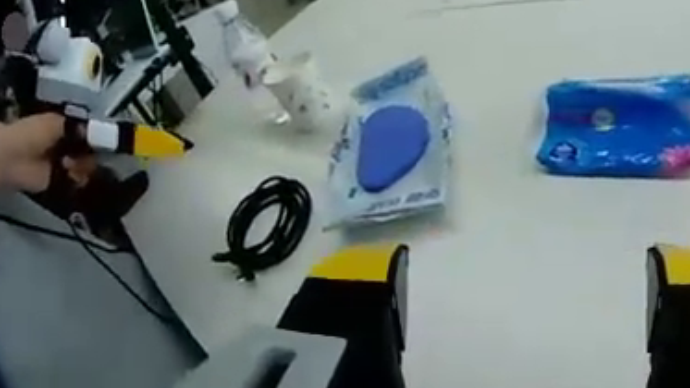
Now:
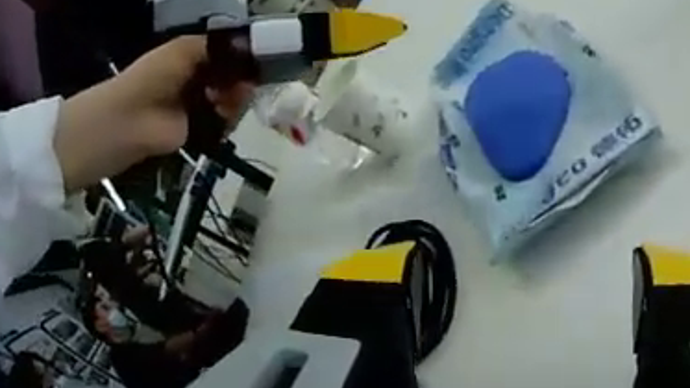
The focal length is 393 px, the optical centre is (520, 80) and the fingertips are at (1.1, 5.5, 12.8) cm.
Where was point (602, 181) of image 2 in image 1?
[400, 217]
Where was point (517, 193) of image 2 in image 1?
[359, 197]
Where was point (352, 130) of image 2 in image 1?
[286, 100]
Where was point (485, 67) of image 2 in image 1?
[389, 105]
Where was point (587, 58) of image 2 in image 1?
[441, 138]
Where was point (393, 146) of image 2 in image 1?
[307, 124]
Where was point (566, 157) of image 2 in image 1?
[394, 193]
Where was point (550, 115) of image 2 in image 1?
[401, 161]
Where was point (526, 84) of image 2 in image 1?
[402, 132]
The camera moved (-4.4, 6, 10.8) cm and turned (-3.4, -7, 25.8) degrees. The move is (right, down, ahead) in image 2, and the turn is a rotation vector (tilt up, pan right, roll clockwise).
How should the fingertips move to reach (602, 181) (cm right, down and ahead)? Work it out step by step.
Same point in image 1: (400, 217)
Lens distortion: too large to triangulate
Estimated depth ≈ 19.1 cm
Right of the camera ≈ 4.2 cm
Down from the camera ≈ 5.1 cm
From the fingertips = (right, down, depth) - fingertips = (4.2, 5.1, 19.1) - (1.1, 5.5, 12.8) = (3.1, -0.4, 6.3) cm
Between the fingers? no
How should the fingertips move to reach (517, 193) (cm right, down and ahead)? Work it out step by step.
Same point in image 1: (359, 197)
Lens distortion: too large to triangulate
Estimated depth ≈ 21.7 cm
Right of the camera ≈ -0.2 cm
Down from the camera ≈ 6.4 cm
From the fingertips = (right, down, depth) - fingertips = (-0.2, 6.4, 21.7) - (1.1, 5.5, 12.8) = (-1.3, 0.9, 8.9) cm
Between the fingers? no
